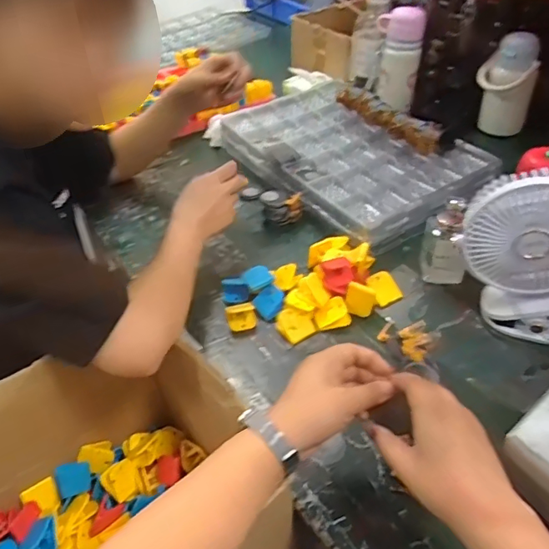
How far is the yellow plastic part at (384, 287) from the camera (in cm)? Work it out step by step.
Edges: (376, 272), (391, 303)
Actual size ≈ 4.7 cm
Size in the image = sqrt((391 - 376)^2 + (303 - 272)^2) = 34 px
Focal length ≈ 510 px
Depth = focal length * actual size / size in the image = 510 * 4.7 / 34 = 70.5 cm
